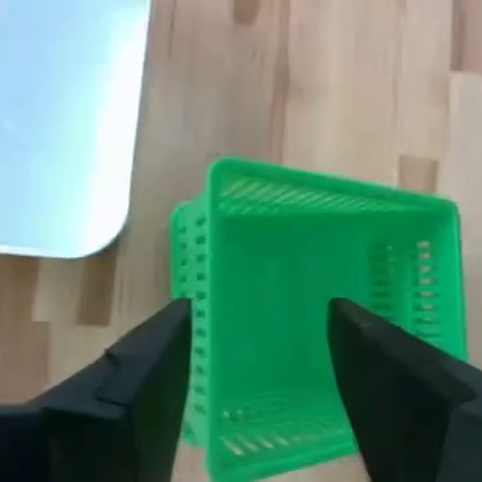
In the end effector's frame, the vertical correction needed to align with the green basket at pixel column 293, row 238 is 35 mm down.
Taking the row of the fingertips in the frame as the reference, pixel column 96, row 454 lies below it.
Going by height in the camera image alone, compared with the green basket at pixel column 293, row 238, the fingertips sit lower.
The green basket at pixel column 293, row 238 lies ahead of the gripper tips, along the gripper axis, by 164 mm.
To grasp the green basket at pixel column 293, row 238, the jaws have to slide right.
